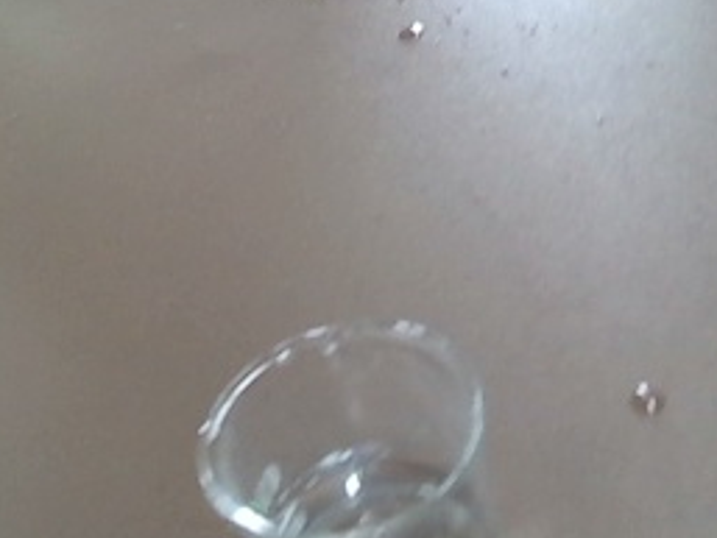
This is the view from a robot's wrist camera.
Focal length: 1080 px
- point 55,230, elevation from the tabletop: 0 centimetres
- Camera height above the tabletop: 19 centimetres
